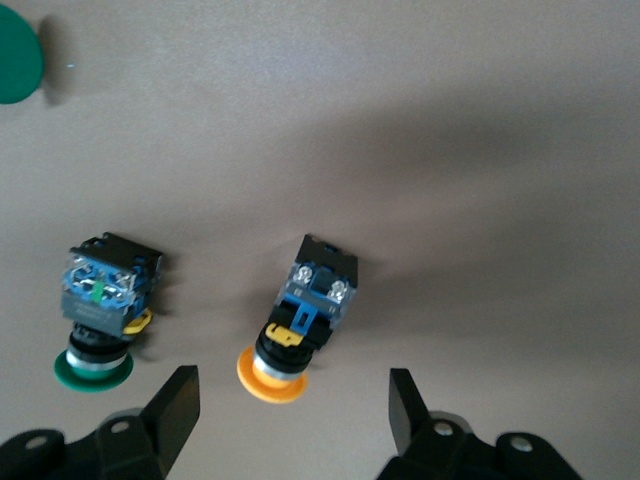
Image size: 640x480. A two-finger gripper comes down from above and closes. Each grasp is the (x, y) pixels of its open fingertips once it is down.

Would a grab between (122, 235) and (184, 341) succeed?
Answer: No

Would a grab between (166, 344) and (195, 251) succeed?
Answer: No

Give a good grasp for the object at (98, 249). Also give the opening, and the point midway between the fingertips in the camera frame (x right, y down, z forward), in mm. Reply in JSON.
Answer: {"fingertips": [[74, 225], [173, 328]], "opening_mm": 73, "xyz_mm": [-104, 20, 204]}

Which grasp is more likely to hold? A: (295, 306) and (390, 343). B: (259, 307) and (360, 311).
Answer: B

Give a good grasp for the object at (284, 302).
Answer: [[267, 262], [364, 305]]

